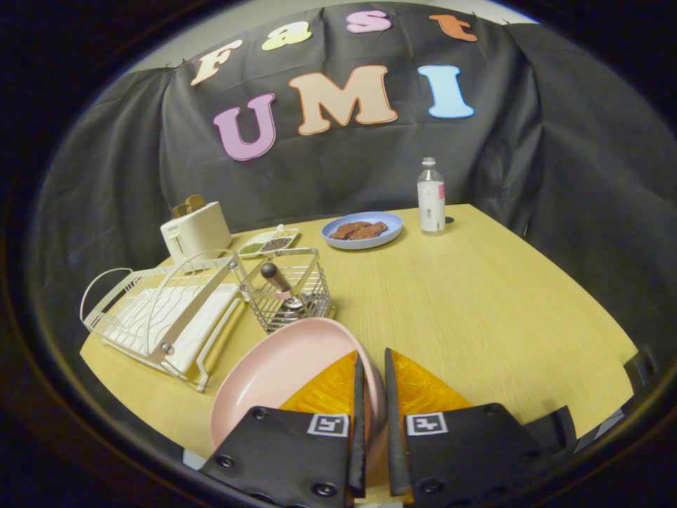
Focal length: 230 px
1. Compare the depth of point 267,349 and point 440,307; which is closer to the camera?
point 267,349
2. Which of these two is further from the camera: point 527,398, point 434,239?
point 434,239
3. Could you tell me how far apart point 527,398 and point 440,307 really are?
about 18.9 cm
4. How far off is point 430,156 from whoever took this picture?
about 65.0 cm
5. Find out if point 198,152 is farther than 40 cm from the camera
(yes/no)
yes
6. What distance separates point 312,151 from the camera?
about 73.5 cm
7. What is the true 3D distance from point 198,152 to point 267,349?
about 100.3 cm
